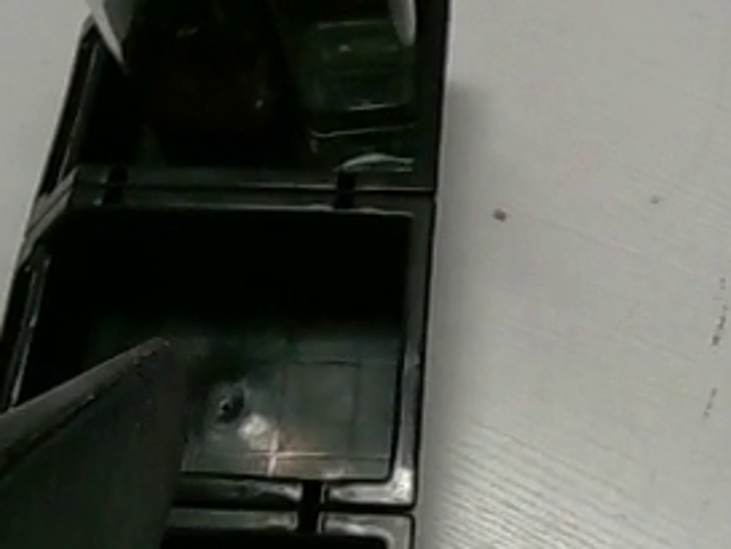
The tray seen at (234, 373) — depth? 460 mm
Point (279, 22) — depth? 410 mm
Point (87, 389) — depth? 125 mm
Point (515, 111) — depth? 509 mm
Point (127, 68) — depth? 446 mm
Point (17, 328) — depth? 436 mm
